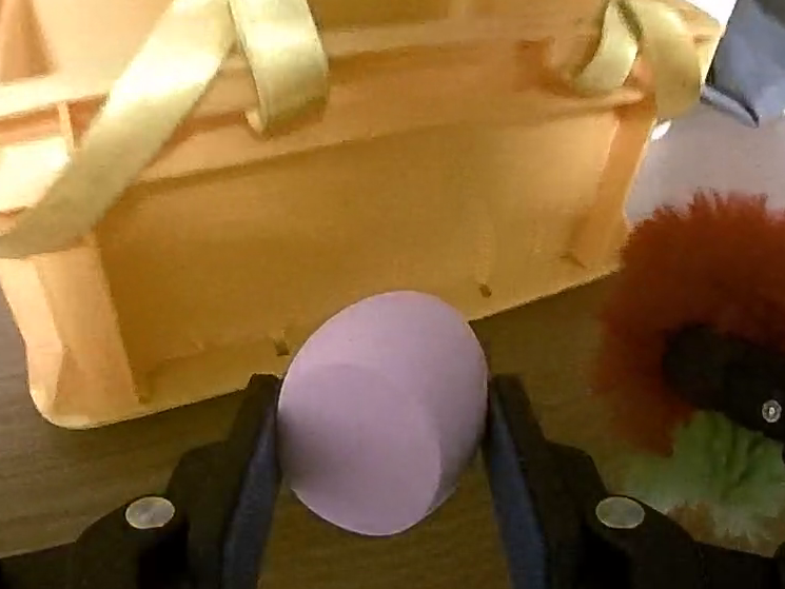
Question: to bring the pink egg-shaped sponge to the yellow bin at (457, 170), closer to camera or farther from camera? Format: JSON
Answer: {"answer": "farther"}

Question: Which way in the image, up or down, should the robot move the yellow bin at (457, 170) to put it at the pink egg-shaped sponge? Format: JSON
Answer: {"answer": "down"}

Question: Is the pink egg-shaped sponge too wide to fit between gripper fingers opened all the way to 0.07 metres? Format: JSON
Answer: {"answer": false}

